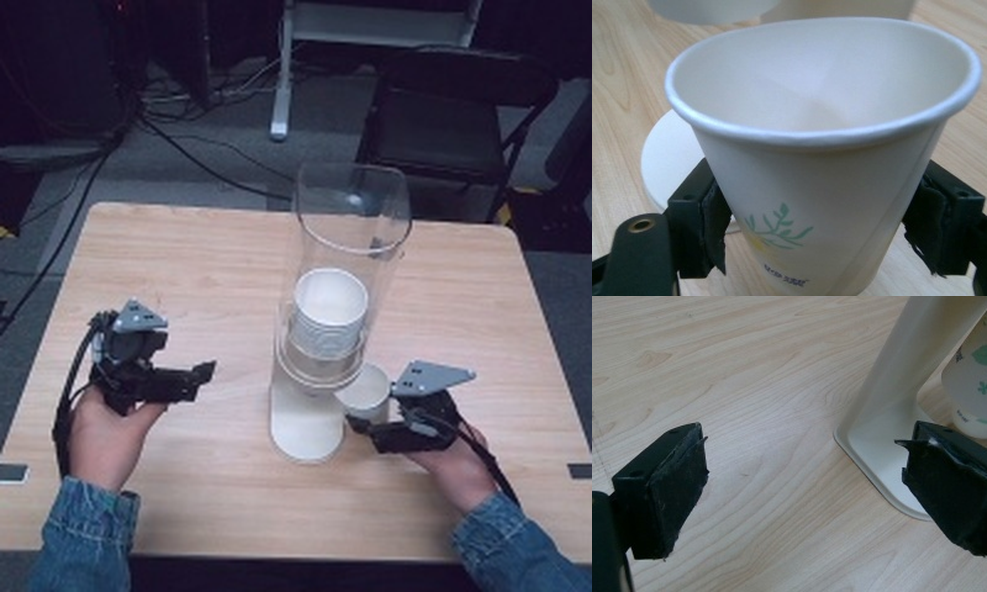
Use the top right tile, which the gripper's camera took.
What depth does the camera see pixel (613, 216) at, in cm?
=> 14.7cm.
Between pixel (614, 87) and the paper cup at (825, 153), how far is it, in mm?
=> 222mm.
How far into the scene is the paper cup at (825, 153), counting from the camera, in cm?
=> 4.4cm.
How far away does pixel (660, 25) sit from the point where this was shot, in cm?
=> 25.8cm.
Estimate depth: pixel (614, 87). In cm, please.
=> 20.7cm.
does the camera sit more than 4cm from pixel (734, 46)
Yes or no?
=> Yes.
